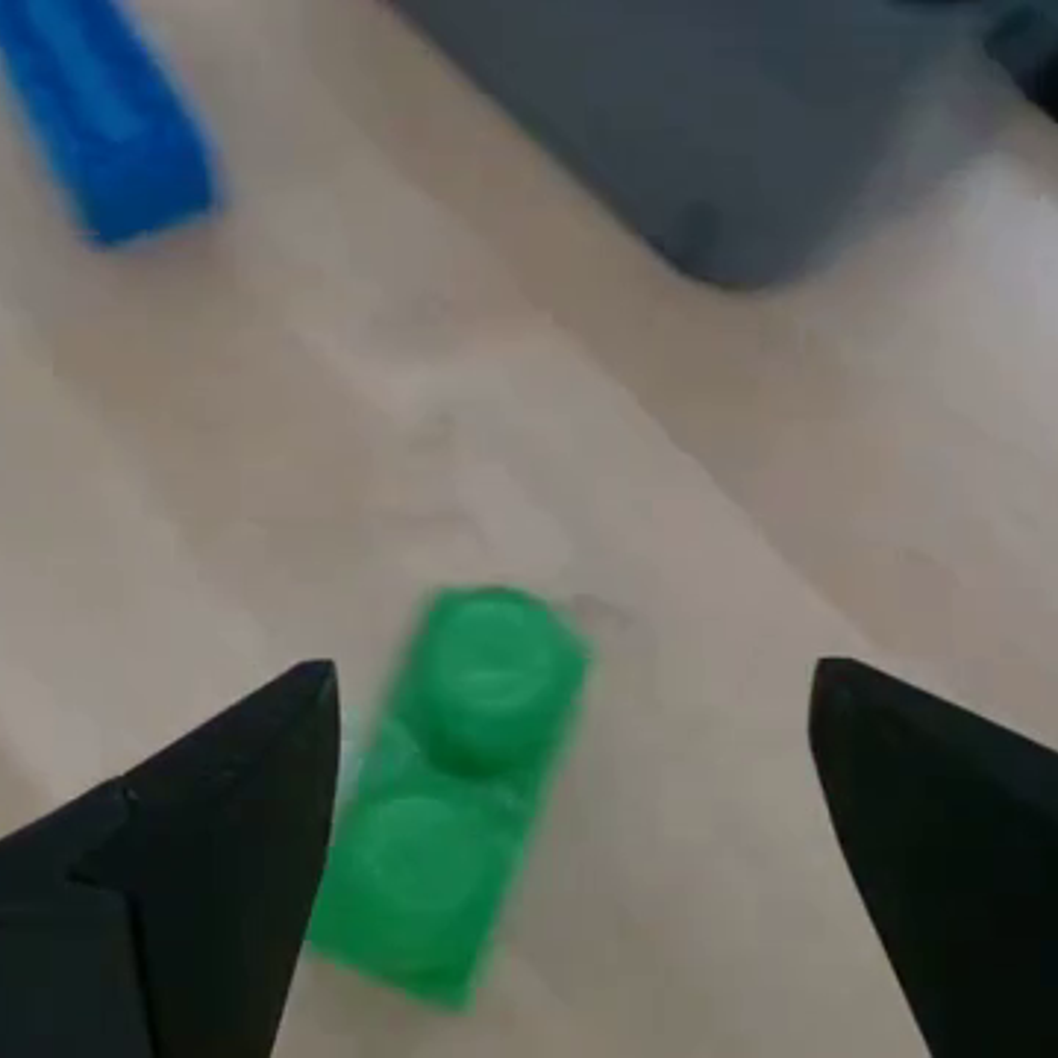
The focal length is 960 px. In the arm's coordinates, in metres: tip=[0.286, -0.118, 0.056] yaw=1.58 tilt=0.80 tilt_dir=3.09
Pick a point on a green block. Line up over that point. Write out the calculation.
Green block: at (451, 780)
Spot straight below the gripper: (536, 768)
Error right in the picture: about -0.013 m
Error up in the picture: about -0.002 m
Picture right, in the arm's axes = (cos(yaw), sin(yaw)) = (cos(1.58), sin(1.58)) = (-0.009, 1.000)
Picture up, in the arm's axes = (-sin(yaw), cos(yaw)) = (-1.000, -0.009)
Move = error right * picture right + error up * picture up = -0.013 * (-0.009, 1.000) + (-0.002) * (-1.000, -0.009) = (0.002, -0.013) m
Goal = tip + move = (0.286, -0.118) + (0.002, -0.013) = (0.288, -0.131) m
Length of the move = sqrt(0.002^2 + (-0.013)^2) = 0.013 m
Lined up already (within 0.02 m)? 0.013 < 0.02, so yes
